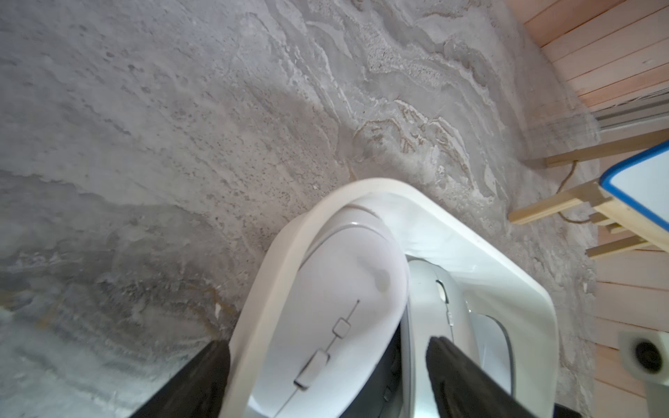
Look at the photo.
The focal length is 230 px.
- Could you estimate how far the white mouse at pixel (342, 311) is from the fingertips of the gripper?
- About 15 millimeters straight-line.
